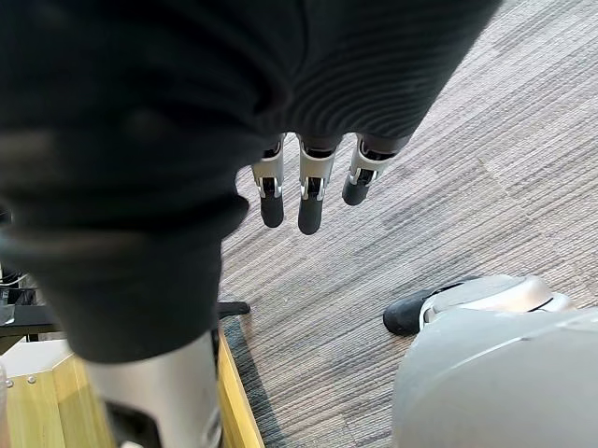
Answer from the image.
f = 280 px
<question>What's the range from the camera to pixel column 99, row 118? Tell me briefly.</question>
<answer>In this image, the depth of pixel column 99, row 118 is roughly 3.5 centimetres.</answer>
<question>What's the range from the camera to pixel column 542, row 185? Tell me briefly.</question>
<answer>In this image, the depth of pixel column 542, row 185 is roughly 46.3 centimetres.</answer>
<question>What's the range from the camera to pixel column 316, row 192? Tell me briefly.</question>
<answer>In this image, the depth of pixel column 316, row 192 is roughly 16.1 centimetres.</answer>
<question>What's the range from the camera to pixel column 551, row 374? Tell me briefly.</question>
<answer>In this image, the depth of pixel column 551, row 374 is roughly 8.6 centimetres.</answer>
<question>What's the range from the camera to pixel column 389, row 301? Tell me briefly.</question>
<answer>In this image, the depth of pixel column 389, row 301 is roughly 53.3 centimetres.</answer>
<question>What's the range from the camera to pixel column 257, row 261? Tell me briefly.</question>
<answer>In this image, the depth of pixel column 257, row 261 is roughly 66.5 centimetres.</answer>
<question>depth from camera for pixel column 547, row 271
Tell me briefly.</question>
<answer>Pixel column 547, row 271 lies at roughly 44.3 centimetres from the camera.</answer>
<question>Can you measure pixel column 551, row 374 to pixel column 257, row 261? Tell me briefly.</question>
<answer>From pixel column 551, row 374 to pixel column 257, row 261 it is 60.2 centimetres.</answer>
